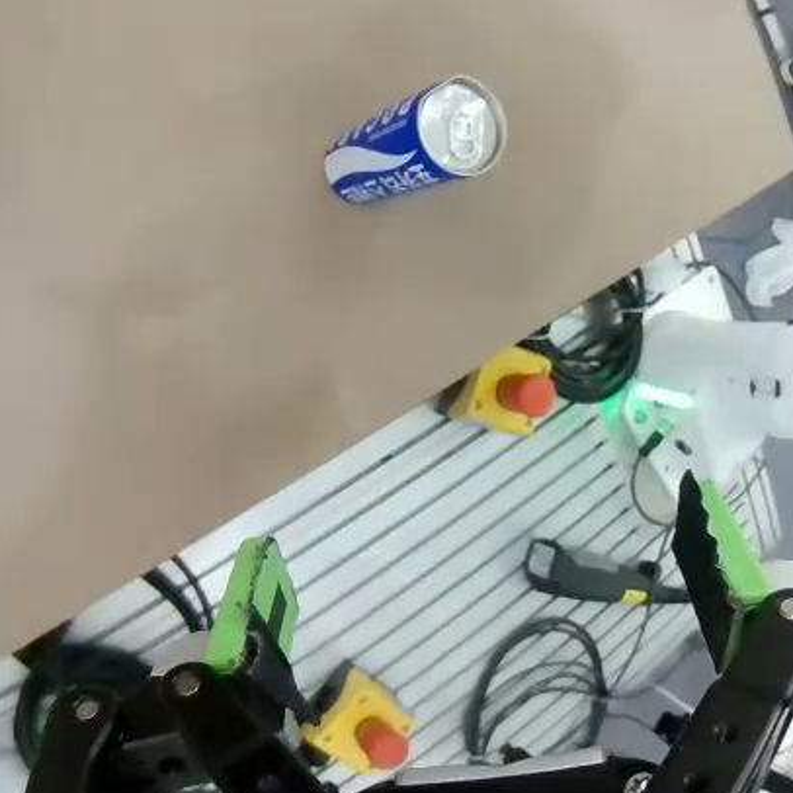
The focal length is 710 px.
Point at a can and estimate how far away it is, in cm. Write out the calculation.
Location: (444, 133)
Edge pixels: (403, 100), (425, 187)
Span in the image = sqrt((425 - 403)^2 + (187 - 100)^2) = 90 px
Physical span: about 4.7 cm
Depth = focal length * physical span / span in the image = 710 * 4.7 / 90 = 37.1 cm
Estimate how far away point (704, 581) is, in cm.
11.8
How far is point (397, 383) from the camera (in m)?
0.481
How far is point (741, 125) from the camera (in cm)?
65.0
